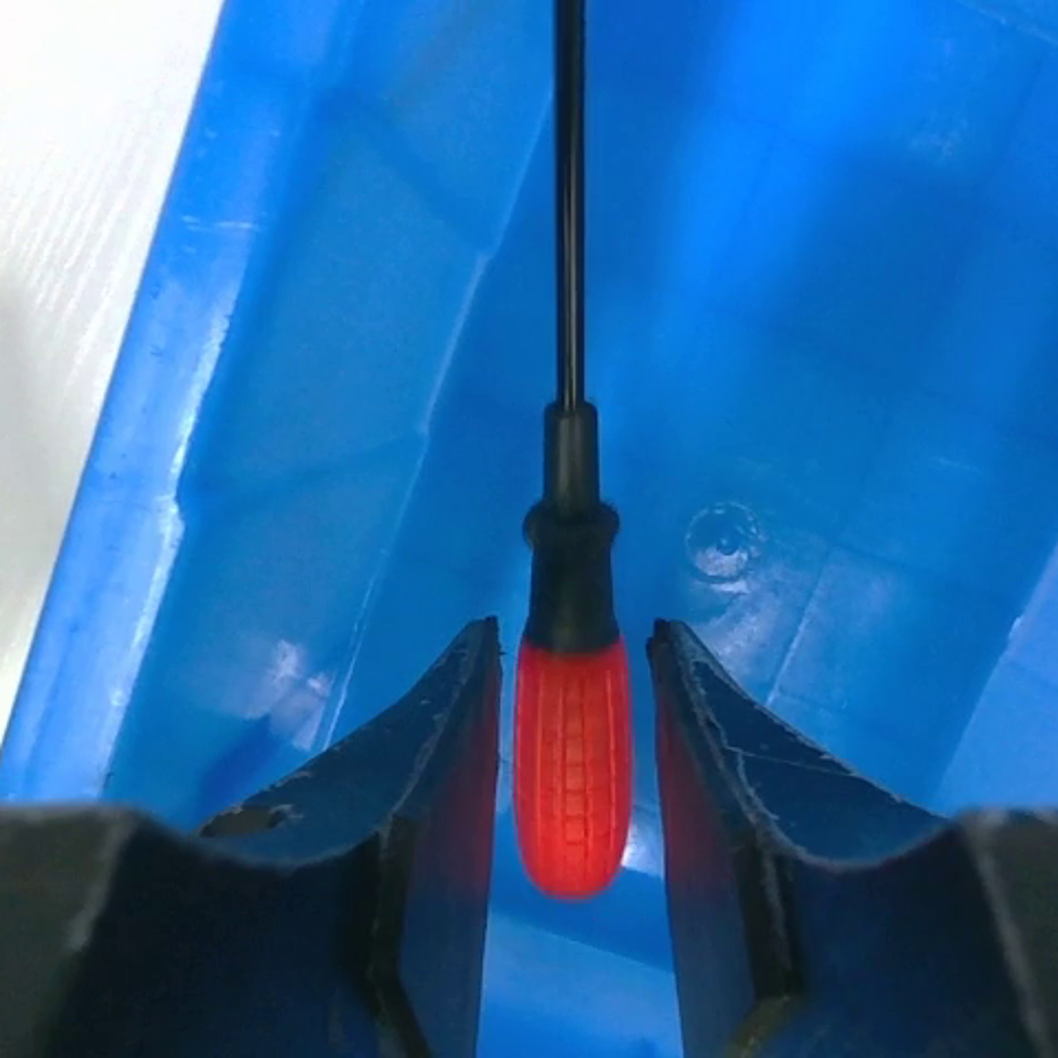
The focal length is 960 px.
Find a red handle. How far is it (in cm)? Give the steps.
Position in the image: (571, 761)
Edge pixels: (514, 769), (631, 769)
Apparent span = 631 - 514 = 117 px
True span ~ 1.8 cm
Distance = focal length * true span / apparent span = 960 * 1.8 / 117 = 14.8 cm
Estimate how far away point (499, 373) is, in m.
0.187
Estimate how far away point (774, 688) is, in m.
0.198
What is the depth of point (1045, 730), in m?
0.180
